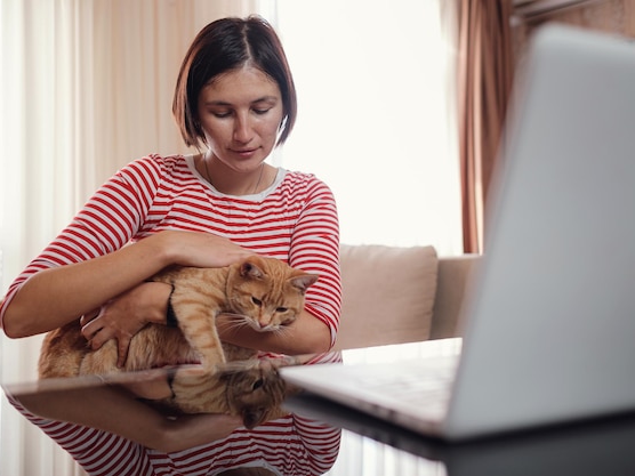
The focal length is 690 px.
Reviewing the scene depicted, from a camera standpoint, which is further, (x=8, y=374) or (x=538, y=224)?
(x=8, y=374)

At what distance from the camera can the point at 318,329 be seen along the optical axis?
131 cm

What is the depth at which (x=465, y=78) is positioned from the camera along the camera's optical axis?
12.8ft

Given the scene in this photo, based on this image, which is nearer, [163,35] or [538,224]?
[538,224]

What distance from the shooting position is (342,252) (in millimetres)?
2462

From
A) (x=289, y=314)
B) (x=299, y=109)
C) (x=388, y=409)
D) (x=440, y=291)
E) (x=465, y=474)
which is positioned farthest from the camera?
(x=299, y=109)

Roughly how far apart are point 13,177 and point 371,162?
170 cm

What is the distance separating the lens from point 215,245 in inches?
48.5

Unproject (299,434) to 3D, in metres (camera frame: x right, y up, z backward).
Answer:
(-0.01, -0.14, -0.50)

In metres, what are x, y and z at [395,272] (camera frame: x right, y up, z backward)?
(0.27, -0.12, -2.37)

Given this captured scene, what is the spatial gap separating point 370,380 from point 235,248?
743 millimetres

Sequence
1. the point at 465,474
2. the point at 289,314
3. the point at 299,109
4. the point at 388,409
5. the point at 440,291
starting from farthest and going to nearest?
the point at 299,109 > the point at 440,291 > the point at 289,314 > the point at 388,409 > the point at 465,474

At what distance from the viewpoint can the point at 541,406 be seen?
17.5 inches

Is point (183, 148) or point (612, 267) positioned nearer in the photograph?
point (612, 267)

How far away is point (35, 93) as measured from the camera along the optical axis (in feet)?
8.71

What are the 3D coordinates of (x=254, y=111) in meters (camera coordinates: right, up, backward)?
(-0.13, 0.25, -1.38)

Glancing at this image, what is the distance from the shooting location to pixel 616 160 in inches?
15.8

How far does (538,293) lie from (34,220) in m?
2.56

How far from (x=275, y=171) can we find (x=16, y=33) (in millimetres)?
1583

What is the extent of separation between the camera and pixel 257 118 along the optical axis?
54.3 inches

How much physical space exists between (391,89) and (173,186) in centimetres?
241

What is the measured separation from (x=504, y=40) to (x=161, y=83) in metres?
2.21

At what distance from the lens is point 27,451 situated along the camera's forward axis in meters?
0.56
